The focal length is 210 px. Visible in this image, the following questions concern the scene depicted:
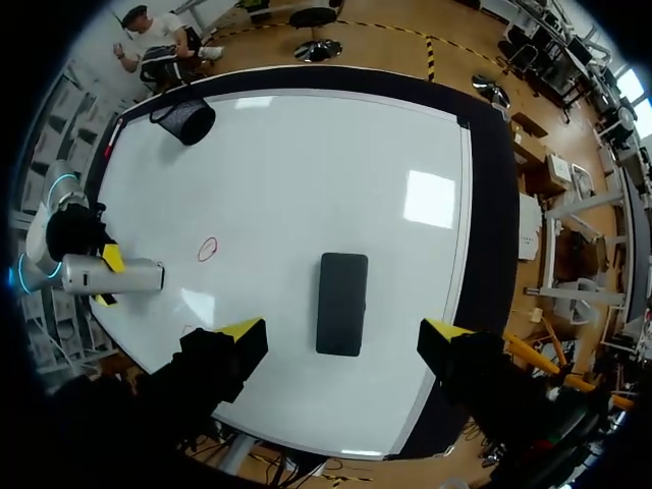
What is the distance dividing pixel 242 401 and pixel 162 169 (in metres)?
0.432

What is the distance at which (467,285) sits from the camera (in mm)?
243

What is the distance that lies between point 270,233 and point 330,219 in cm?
7.8

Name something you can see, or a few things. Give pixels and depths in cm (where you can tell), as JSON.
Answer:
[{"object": "probe", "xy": [117, 275]}, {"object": "eraser", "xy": [341, 303], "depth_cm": 21.5}]

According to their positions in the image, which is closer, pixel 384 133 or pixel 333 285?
pixel 333 285

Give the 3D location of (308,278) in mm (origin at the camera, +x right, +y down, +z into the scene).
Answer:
(-36, 41, 254)

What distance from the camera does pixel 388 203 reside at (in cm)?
25.6

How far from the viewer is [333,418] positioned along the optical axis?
0.236 meters

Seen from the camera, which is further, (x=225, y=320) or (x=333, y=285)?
(x=225, y=320)

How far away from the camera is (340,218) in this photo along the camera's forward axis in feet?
0.845

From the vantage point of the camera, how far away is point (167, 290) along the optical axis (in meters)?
0.266

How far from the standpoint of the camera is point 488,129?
26.0cm

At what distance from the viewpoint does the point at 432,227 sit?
0.821 feet

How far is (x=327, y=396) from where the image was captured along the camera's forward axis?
0.787ft

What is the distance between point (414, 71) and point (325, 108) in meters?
1.463

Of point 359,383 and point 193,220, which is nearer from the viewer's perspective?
point 359,383

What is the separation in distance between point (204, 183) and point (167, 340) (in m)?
0.281

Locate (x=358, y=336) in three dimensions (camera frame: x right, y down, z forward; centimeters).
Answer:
(2.0, 9.6, 20.9)
